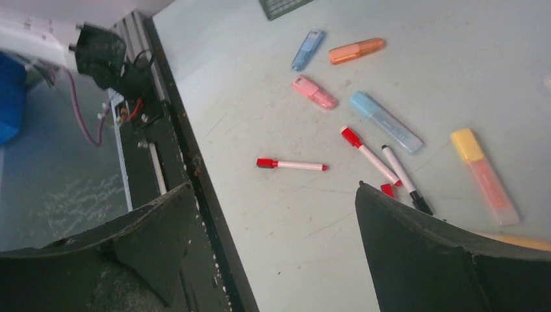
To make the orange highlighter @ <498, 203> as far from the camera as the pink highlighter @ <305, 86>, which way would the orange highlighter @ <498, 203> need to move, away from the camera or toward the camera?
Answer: away from the camera
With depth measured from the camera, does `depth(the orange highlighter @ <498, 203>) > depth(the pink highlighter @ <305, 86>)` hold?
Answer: no
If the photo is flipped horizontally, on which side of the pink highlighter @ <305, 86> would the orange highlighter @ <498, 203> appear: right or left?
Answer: left
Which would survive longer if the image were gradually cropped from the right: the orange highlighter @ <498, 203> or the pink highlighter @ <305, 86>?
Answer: the pink highlighter
